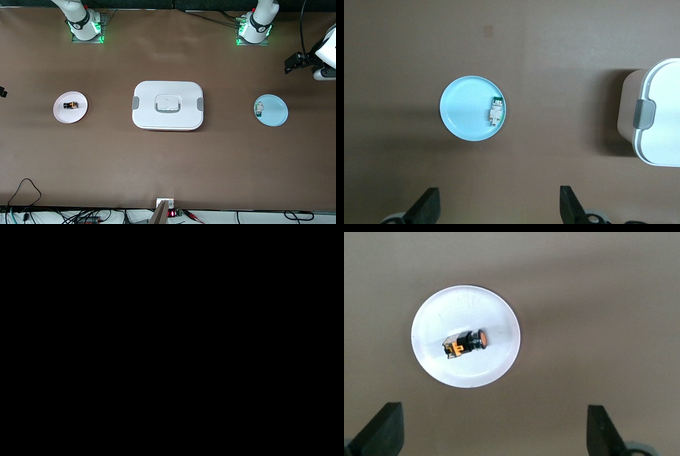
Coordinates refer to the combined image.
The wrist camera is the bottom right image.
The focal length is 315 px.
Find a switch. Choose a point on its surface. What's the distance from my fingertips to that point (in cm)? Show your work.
Where the fingertips would meet: at (498, 412), depth ≈ 16.4 cm
Switch: at (466, 342), depth ≈ 51.8 cm
Ahead = object depth − fingertip depth = 51.8 − 16.4 = 35.4 cm
Right of the fingertips ≈ -7.6 cm
Down from the fingertips ≈ 1.3 cm
Total distance = √(ahead² + right² + down²) = √(35.4² + (-7.6)² + 1.3²) = 36.2 cm
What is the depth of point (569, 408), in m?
0.597
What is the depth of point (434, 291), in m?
0.535
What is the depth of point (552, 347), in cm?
56.9
